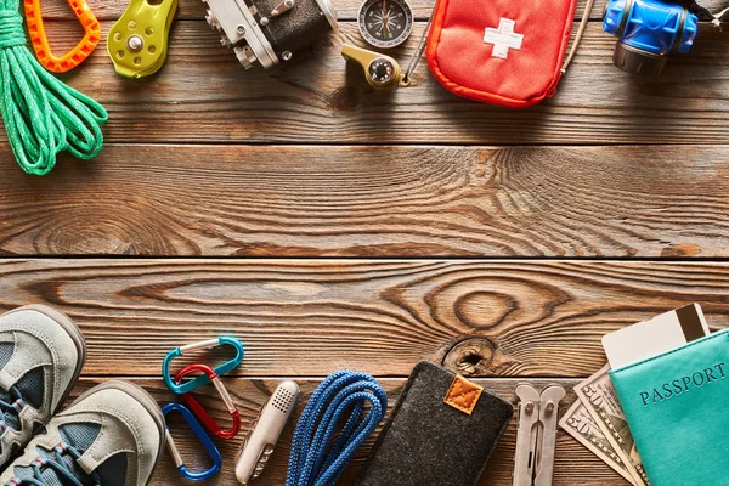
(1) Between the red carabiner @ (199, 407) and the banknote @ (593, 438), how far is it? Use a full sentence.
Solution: The straight-line distance between the banknote @ (593, 438) and the red carabiner @ (199, 407) is 23.1 cm.
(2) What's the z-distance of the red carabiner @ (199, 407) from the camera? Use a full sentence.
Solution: The red carabiner @ (199, 407) sits 72.6 cm from the camera.
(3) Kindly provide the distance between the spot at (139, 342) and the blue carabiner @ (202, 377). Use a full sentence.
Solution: The direct distance between the spot at (139, 342) and the blue carabiner @ (202, 377) works out to 4.5 cm.
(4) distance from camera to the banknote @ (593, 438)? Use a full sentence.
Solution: In camera coordinates, the banknote @ (593, 438) has a depth of 72.5 cm.
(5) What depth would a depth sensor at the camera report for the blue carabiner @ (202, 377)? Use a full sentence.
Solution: From the viewpoint of this photo, the blue carabiner @ (202, 377) is 72.4 cm away.
